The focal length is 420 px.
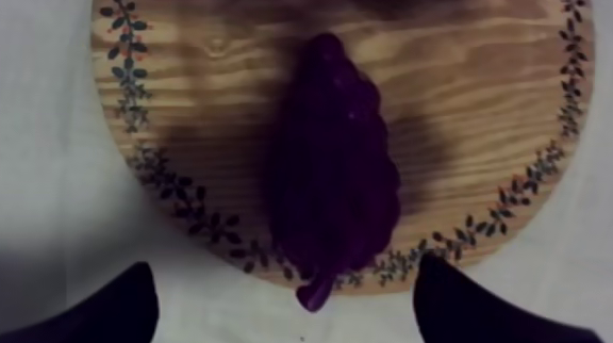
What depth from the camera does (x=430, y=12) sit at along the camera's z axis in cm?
20.5

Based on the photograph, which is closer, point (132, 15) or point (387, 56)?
point (132, 15)

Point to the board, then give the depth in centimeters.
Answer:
[464,93], 21.7 centimeters

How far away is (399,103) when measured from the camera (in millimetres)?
215

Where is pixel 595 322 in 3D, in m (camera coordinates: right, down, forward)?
(0.256, 0.132, 0.282)

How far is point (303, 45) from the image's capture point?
0.667ft

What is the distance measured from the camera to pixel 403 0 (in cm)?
20.3

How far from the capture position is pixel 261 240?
21.7 centimetres

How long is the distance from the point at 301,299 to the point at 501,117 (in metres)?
0.152

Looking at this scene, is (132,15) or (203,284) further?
(203,284)

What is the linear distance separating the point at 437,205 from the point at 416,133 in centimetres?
4.3

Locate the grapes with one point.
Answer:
(332,168)

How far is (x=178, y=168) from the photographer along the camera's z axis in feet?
0.669

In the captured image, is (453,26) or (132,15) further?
(453,26)

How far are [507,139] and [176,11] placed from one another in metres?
0.196

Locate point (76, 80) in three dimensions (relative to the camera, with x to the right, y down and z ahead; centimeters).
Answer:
(-12.2, -4.9, 19.2)

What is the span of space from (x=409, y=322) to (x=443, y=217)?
3.04 inches

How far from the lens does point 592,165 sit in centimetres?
24.0

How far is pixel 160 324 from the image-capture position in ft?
0.768
